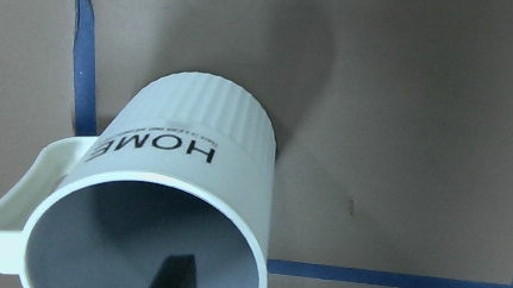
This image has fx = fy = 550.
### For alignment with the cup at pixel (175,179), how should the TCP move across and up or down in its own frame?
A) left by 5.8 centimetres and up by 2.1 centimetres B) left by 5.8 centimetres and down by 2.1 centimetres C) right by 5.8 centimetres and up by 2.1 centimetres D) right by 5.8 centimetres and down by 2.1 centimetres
A

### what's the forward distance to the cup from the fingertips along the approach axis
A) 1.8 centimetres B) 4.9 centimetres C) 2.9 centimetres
A

